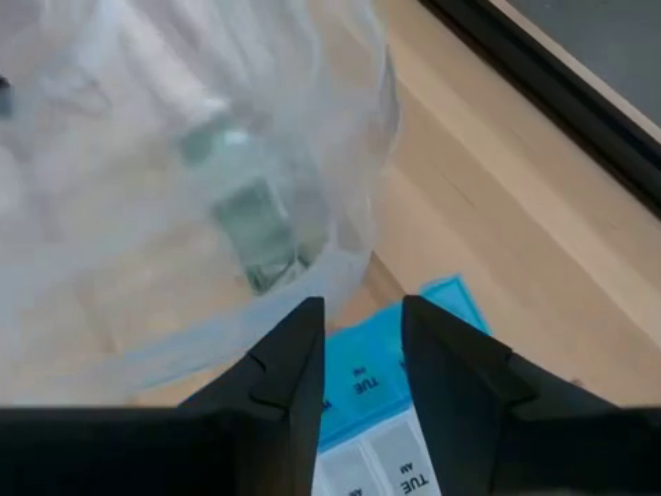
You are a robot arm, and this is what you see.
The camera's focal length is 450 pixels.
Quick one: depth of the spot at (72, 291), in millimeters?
297 millimeters.

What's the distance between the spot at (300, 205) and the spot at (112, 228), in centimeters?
13.3 centimeters.

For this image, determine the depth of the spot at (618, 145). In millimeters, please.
266 millimeters.

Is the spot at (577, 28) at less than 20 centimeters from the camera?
No.

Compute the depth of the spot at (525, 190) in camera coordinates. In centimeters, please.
27.8 centimeters.

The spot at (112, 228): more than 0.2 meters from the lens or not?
Yes.

